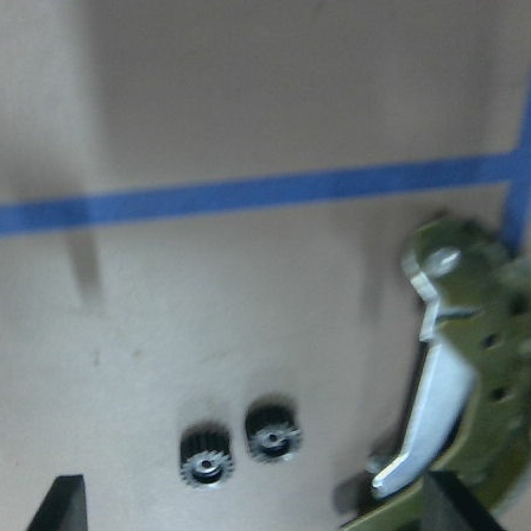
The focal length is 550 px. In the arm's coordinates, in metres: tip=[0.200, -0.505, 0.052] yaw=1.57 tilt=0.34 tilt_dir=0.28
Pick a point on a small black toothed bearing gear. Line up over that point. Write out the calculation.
Small black toothed bearing gear: at (206, 450)
Where the gripper would land: (227, 382)
Error right in the image ≈ -0.009 m
Error up in the image ≈ -0.027 m
Image right, in the arm's axes = (cos(yaw), sin(yaw)) = (cos(1.57), sin(1.57)) = (0.001, 1.000)
Image up, in the arm's axes = (-sin(yaw), cos(yaw)) = (-1.000, 0.001)
Move = error right · image right + error up · image up = -0.009 · (0.001, 1.000) + (-0.027) · (-1.000, 0.001) = (0.027, -0.009) m
Goal = tip + move = (0.200, -0.505) + (0.027, -0.009) = (0.227, -0.514) m
Length of the move = √(0.027² + (-0.009)²) = 0.028 m
Already lined up (within 0.02 m)? 0.028 ≥ 0.02, so no
